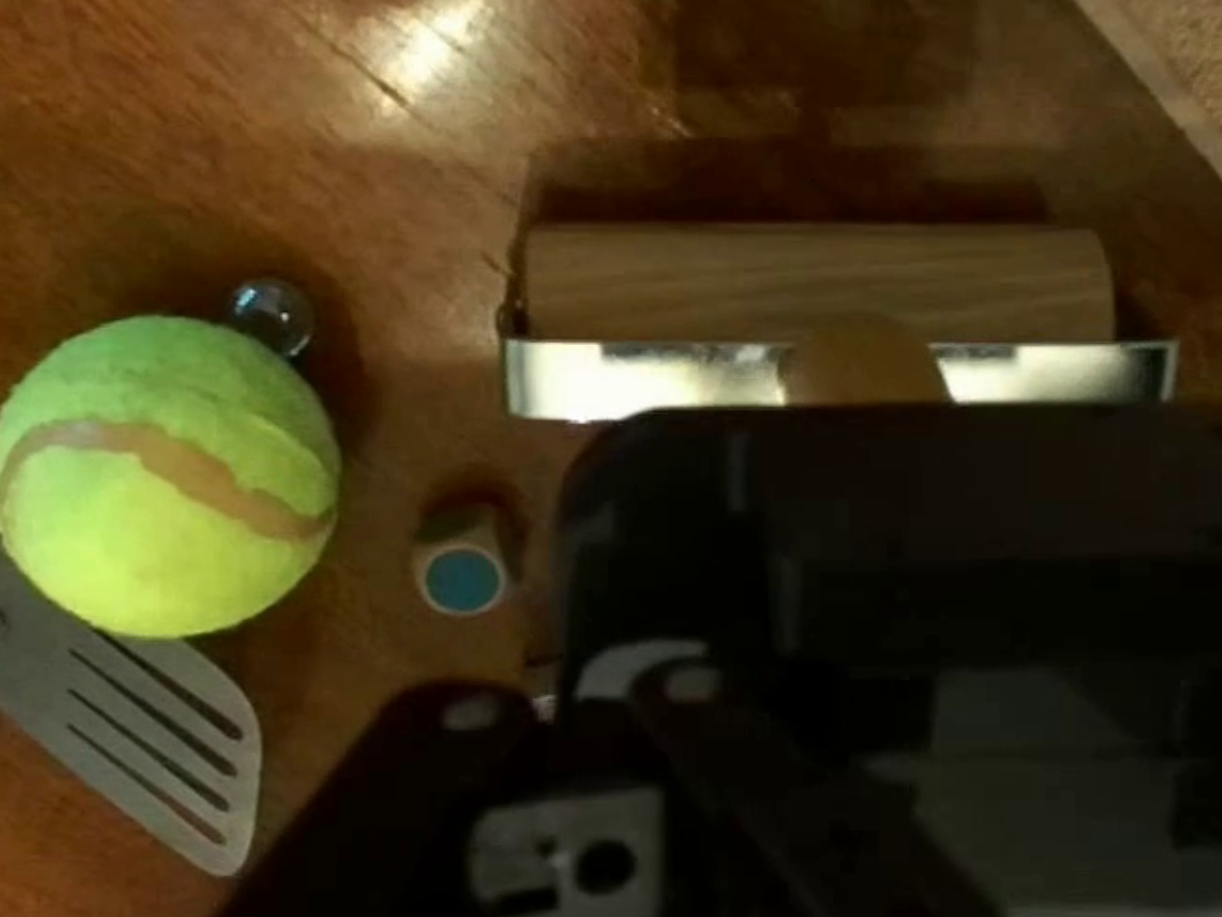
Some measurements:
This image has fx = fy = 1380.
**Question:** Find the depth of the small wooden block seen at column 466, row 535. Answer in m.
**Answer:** 0.302 m, roughly.

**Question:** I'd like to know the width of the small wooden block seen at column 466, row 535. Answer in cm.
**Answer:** My estimate is 2.1 cm.

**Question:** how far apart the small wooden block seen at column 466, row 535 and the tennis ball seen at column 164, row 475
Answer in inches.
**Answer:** It's about 2.8 in.

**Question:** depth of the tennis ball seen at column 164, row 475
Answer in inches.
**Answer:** I'd estimate 9.7 in.

